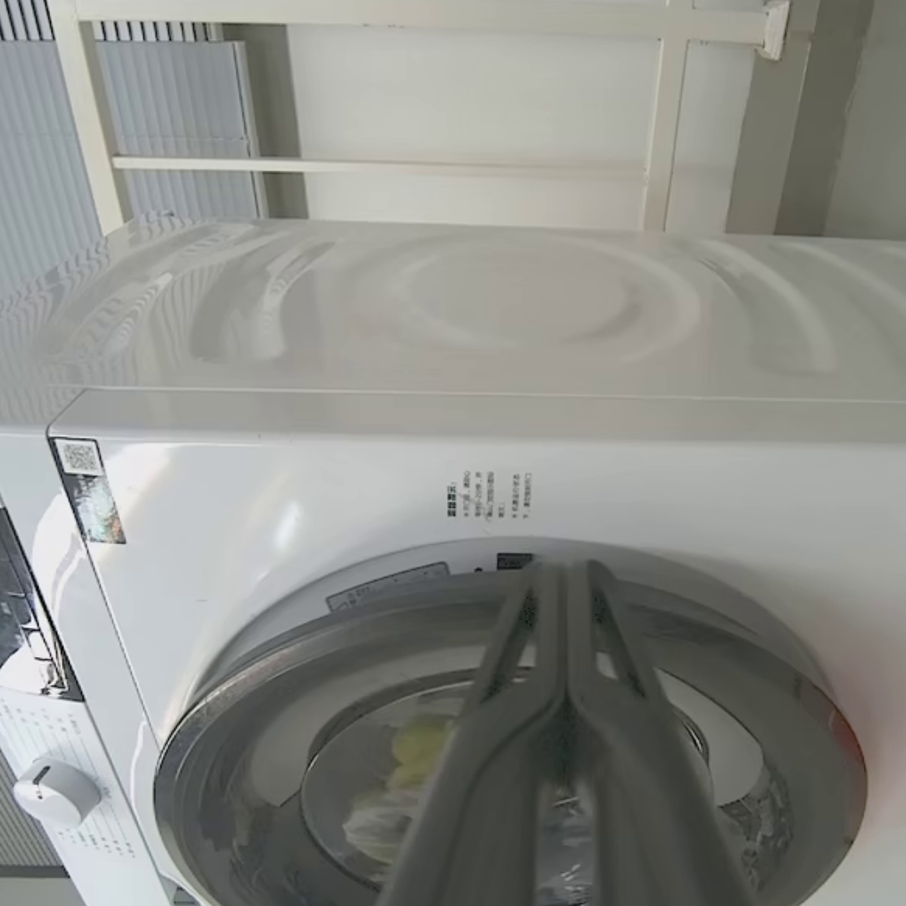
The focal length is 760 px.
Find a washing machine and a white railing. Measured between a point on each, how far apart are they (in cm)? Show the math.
Washing machine: pixel (227, 465), depth ≈ 37.3 cm
White railing: pixel (670, 22), depth ≈ 96.2 cm
Difference in the image plane ≈ 64.4 cm
Depth difference = 96.2 − 37.3 = 58.9 cm
Total distance = √(difference in the image plane² + depth difference²) = √(64.4² + 58.9²) = 87.3 cm
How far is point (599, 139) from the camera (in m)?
1.06
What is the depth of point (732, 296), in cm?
49.6
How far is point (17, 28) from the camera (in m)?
1.00
